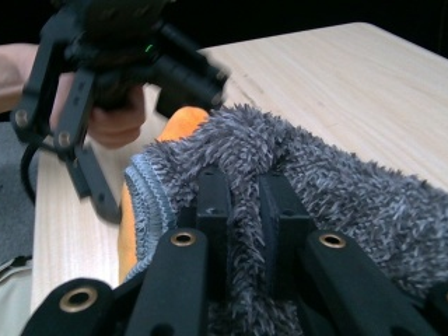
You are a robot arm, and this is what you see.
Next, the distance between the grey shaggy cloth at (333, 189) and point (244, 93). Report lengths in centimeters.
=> Looks like 34.3 centimeters.
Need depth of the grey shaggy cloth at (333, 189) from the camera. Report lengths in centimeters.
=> 10.0 centimeters from the camera.
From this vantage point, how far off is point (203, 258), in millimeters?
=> About 61 millimeters.
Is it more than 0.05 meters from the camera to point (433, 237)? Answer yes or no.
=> Yes.
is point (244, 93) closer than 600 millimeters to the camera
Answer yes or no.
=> Yes.
